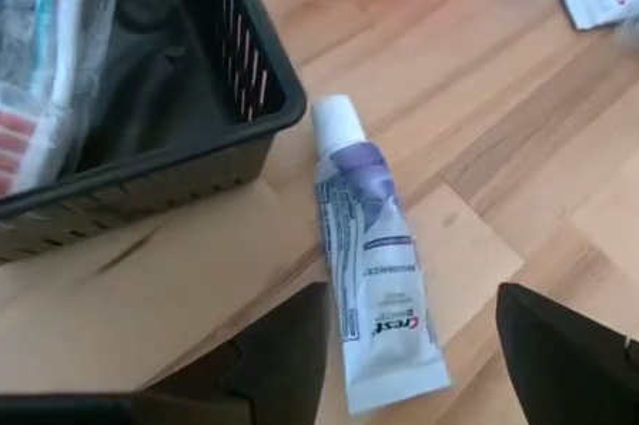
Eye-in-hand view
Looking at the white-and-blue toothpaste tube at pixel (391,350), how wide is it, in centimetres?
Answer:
2.7 cm
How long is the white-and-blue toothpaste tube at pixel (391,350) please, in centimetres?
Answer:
9.8 cm
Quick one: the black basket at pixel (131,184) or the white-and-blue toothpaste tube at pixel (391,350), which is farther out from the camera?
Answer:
the white-and-blue toothpaste tube
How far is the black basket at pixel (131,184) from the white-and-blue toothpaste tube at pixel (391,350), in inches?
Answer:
3.3 in
